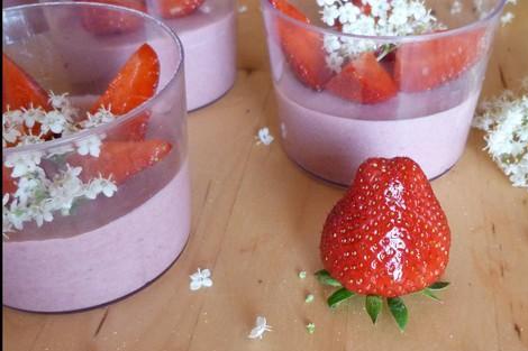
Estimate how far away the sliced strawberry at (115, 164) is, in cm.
24.3
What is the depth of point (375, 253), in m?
0.252
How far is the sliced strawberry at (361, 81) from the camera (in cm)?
28.1
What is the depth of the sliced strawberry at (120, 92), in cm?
26.4
